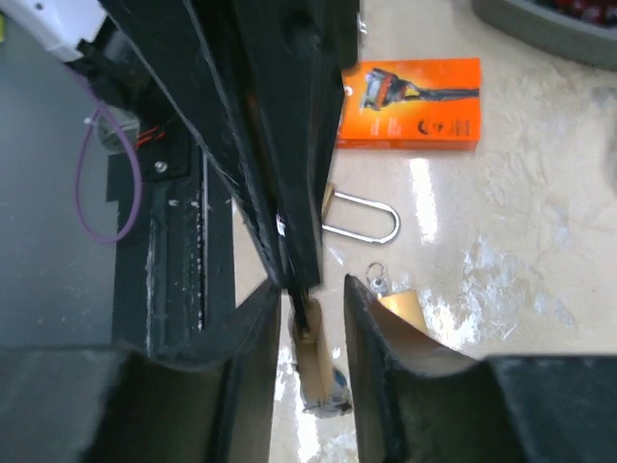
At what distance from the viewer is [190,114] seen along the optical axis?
9.6cm

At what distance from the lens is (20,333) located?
46.3 centimetres

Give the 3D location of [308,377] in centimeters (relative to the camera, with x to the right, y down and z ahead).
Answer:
(-0.3, 4.9, 13.3)

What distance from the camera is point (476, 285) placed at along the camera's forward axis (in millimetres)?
378

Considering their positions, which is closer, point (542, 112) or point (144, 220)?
point (542, 112)

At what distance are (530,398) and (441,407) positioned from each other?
11 mm

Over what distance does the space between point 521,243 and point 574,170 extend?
9.6 centimetres

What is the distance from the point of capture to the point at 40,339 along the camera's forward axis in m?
0.455

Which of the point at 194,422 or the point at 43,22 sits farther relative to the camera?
the point at 43,22

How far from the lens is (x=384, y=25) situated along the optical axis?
0.470m

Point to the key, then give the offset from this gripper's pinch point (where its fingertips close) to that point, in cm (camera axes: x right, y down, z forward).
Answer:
(304, 307), offset (-0.3, 0.5, -2.2)

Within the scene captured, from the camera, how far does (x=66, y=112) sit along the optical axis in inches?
21.04

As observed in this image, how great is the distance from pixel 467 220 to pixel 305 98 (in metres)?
0.340

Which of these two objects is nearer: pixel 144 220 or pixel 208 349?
pixel 208 349

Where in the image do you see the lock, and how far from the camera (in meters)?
(404, 309), 0.369 meters

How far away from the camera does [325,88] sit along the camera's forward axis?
0.391 ft

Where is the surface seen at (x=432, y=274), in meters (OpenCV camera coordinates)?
(0.119, 0.038, 0.389)

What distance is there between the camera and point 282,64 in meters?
0.090

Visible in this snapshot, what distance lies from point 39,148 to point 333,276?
45.9 centimetres
